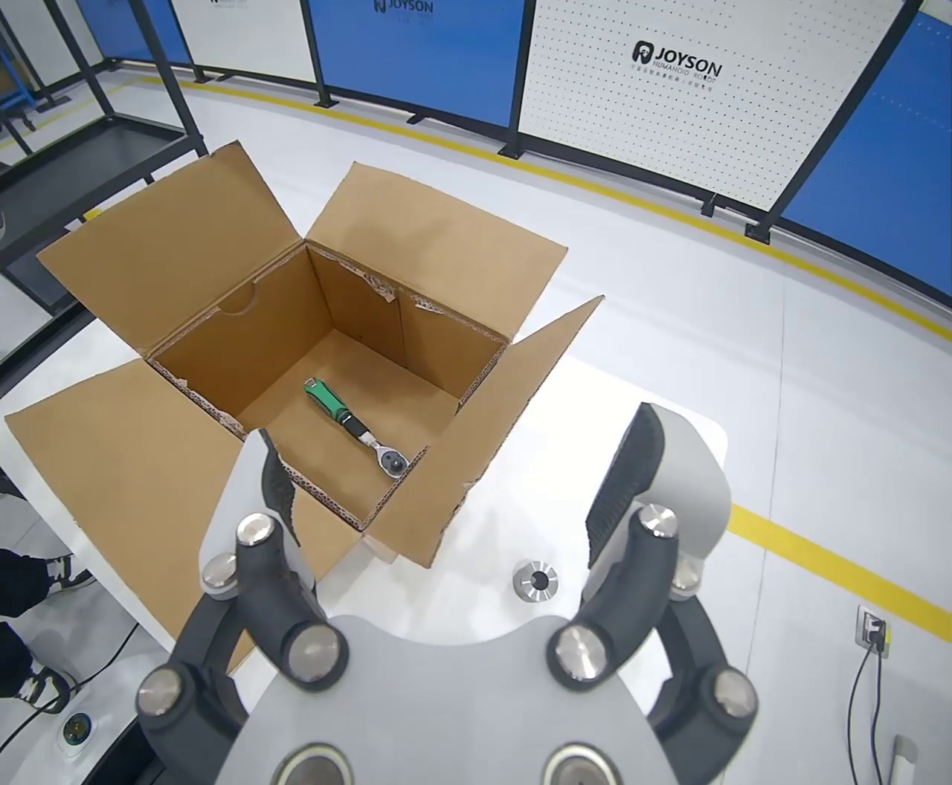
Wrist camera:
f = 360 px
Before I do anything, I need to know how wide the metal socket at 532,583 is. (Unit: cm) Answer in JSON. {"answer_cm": 5.2}
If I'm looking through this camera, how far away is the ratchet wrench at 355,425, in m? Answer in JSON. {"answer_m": 0.474}
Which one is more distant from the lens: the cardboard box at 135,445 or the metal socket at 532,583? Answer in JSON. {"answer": "metal socket"}
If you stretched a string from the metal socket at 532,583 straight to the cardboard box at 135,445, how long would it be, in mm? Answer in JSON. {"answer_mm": 404}
